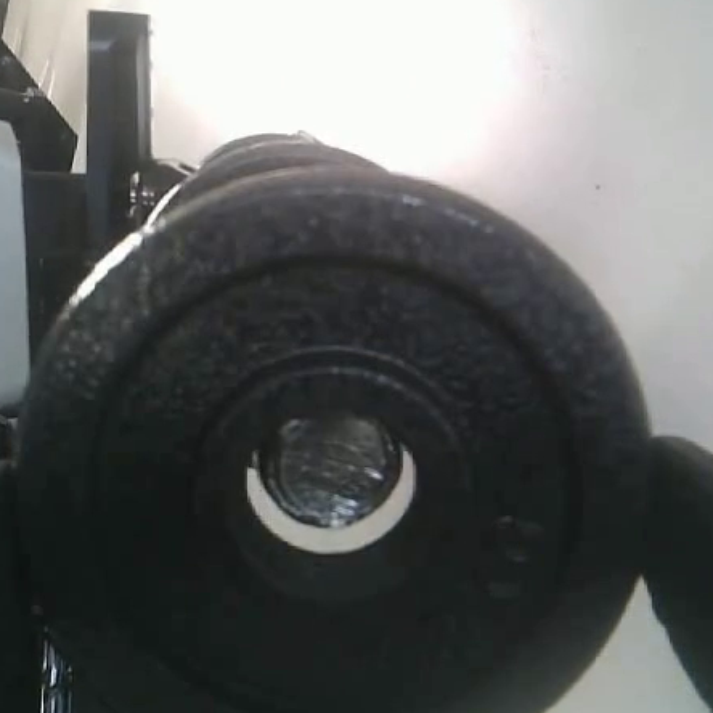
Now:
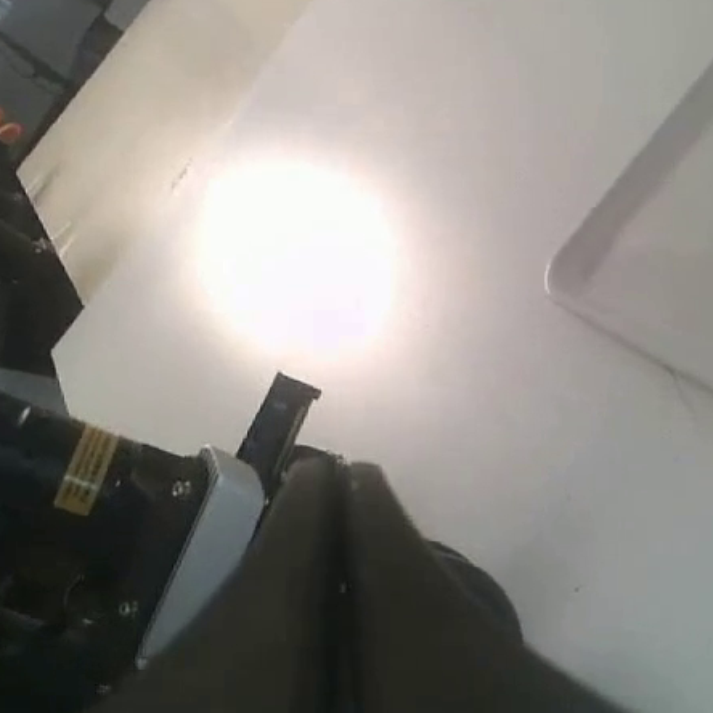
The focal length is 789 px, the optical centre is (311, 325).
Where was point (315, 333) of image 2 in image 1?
[271, 42]
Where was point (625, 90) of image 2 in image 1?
out of view
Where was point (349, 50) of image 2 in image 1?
out of view
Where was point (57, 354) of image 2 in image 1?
hidden
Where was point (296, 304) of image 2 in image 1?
[248, 22]
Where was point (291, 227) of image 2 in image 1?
out of view
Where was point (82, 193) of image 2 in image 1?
[51, 25]
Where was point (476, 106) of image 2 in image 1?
out of view
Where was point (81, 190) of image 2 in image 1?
[49, 22]
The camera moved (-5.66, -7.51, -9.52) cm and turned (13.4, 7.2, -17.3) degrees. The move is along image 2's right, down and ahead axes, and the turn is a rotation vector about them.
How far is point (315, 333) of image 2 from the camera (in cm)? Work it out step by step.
In image 1: (271, 42)
Lens distortion: small
Corrected for the turn = (271, 42) rotated by (-13.4, -7.2, 17.3) degrees = (232, 220)
Shift in y = 220 - 333 = -113 px
Pixels from centre = 220 - 325 = -105 px
Depth = (focal length * move down - pixels from centre * move ahead) / shift = (789 * (-7.51) - (-105) * (-9.52)) / (-113) = (-5925.39 - 999.6) / (-113) = -6924.99 / (-113) = 61.3 cm
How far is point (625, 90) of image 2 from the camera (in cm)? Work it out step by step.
In image 1: out of view, so can't triangulate
Depth by eye ≈ 53.3 cm
